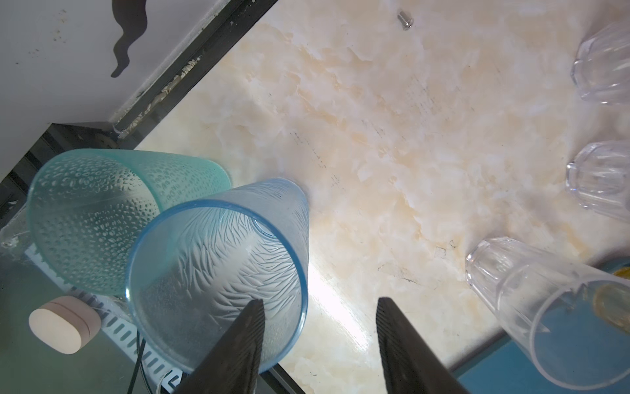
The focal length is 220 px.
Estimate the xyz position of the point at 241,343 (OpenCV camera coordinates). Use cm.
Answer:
(-2.5, 4.7, 7.1)

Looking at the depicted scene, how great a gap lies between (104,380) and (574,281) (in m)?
0.474

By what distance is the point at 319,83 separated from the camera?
0.213 m

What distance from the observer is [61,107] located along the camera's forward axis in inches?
8.37

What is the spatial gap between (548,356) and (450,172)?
5.74 inches

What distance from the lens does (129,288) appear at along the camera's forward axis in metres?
0.097

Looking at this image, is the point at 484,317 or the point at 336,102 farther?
the point at 484,317

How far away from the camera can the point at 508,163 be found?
218mm

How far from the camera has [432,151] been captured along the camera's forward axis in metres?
0.219

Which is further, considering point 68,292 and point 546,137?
point 68,292

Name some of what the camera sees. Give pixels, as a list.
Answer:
- blue tumbler (218, 273)

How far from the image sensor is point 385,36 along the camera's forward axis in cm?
20.5

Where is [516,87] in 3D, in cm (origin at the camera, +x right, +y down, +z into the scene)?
(18.7, -9.0, 20.7)

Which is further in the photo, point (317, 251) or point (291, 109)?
point (317, 251)

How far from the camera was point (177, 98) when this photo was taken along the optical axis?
0.740ft

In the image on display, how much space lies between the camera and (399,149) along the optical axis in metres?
0.219

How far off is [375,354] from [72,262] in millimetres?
284

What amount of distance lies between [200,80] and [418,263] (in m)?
0.286
